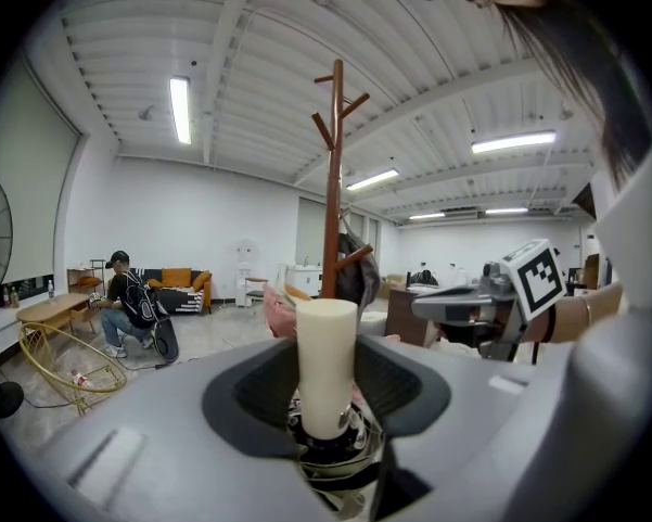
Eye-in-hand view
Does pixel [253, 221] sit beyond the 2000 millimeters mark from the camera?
Yes.
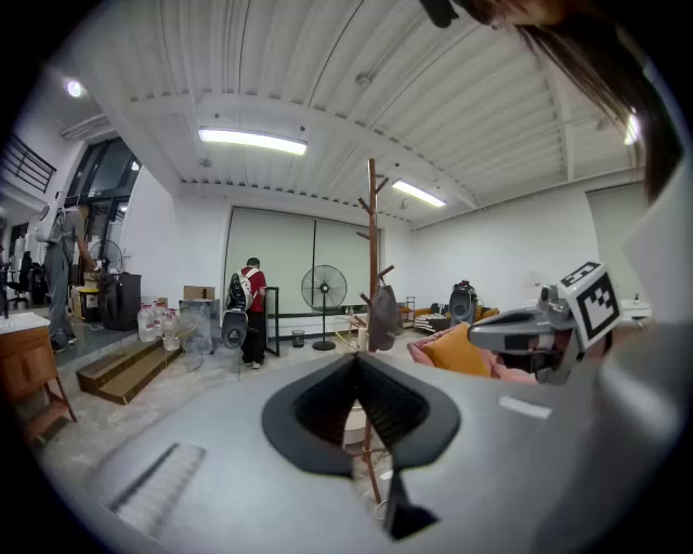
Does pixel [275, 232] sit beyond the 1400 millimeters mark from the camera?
Yes.
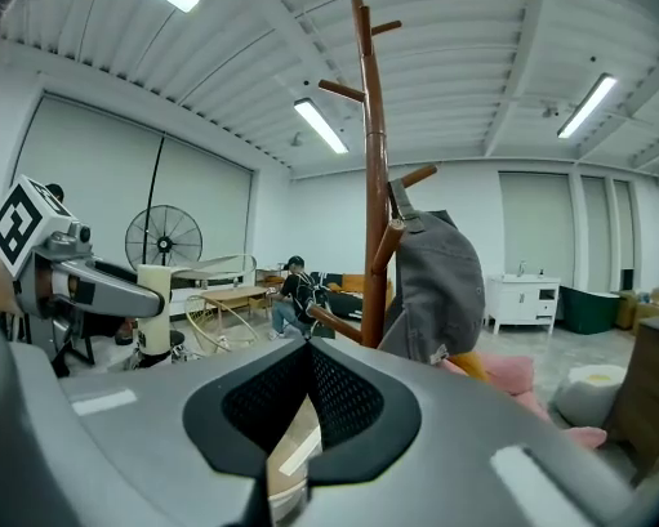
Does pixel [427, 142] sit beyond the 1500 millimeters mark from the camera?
Yes.
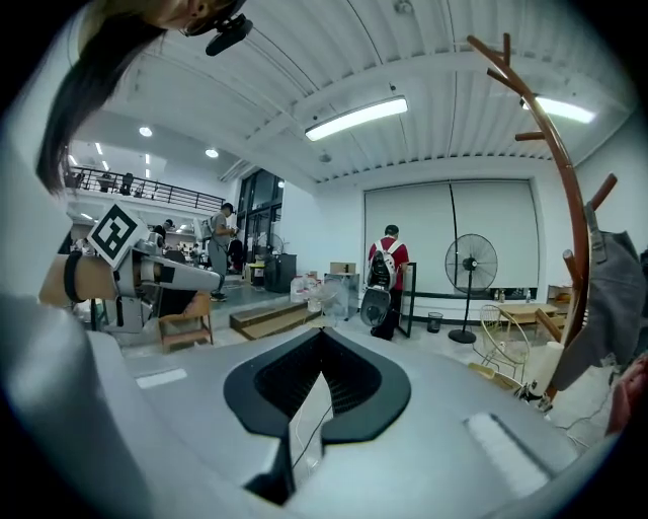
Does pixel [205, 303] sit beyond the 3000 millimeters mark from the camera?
No.
